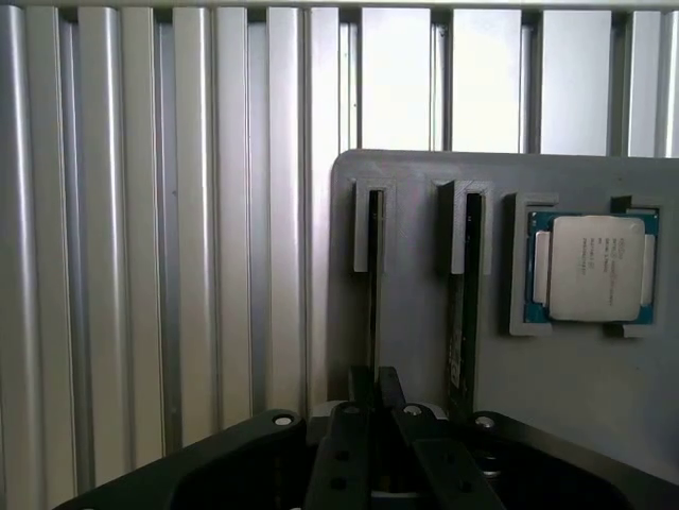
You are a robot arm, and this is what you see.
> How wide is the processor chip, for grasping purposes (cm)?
3.8 cm
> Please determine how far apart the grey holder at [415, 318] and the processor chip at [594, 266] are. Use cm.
7.3 cm
